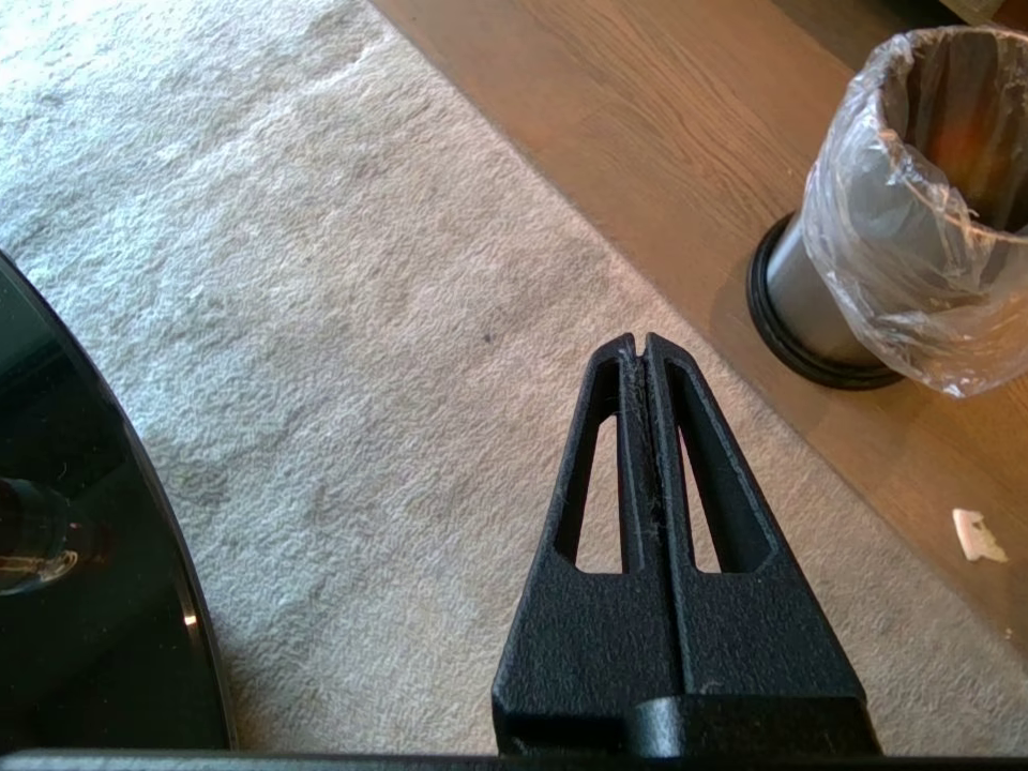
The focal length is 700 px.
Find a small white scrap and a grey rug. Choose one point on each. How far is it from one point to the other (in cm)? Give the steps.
Small white scrap: at (981, 547), depth ≈ 74.3 cm
Grey rug: at (338, 296), depth ≈ 80.5 cm
Gap across the image ≈ 76.0 cm
Depth gap = 80.5 - 74.3 = 6.2 cm
Distance = √(gap across the image² + depth gap²) = √(76.0² + 6.2²) = 76.3 cm
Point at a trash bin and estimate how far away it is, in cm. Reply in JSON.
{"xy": [1014, 156], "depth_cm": 59.3}
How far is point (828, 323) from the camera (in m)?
0.729
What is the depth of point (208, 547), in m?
0.709
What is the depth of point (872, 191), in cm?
52.5
